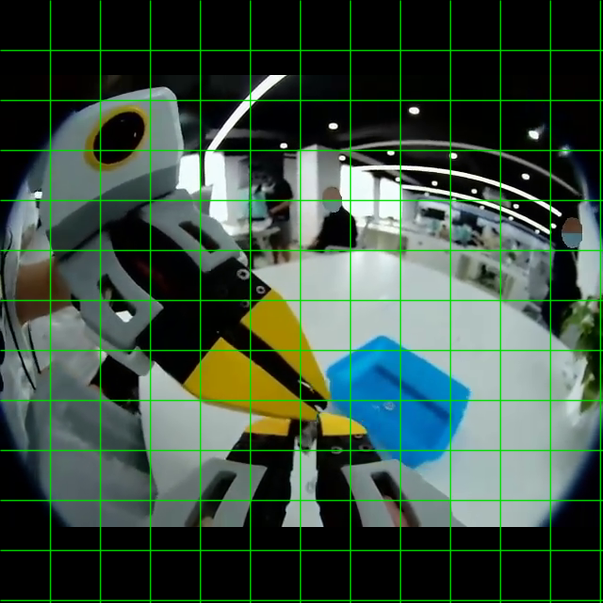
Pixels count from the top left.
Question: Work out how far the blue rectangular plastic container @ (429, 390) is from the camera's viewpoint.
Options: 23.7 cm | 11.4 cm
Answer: 23.7 cm

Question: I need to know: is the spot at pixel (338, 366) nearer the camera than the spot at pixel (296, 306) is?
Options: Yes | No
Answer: Yes

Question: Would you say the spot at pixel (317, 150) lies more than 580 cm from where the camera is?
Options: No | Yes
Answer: No

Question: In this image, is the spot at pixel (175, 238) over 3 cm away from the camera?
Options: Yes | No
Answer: Yes

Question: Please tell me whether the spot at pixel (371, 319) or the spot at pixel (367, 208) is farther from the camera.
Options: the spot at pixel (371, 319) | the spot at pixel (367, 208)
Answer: the spot at pixel (367, 208)

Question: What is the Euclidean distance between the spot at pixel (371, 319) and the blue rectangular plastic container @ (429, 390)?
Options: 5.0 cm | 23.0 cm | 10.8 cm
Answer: 23.0 cm

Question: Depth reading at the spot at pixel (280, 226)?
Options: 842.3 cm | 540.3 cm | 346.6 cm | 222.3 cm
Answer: 222.3 cm

